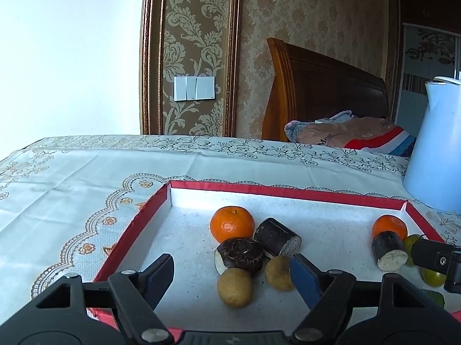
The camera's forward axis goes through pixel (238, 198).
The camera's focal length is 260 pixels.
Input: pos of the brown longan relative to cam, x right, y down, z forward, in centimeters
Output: (0.2, 6.5, 18.1)
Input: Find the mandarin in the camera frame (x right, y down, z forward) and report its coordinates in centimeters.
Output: (0.0, 2.6, 24.0)
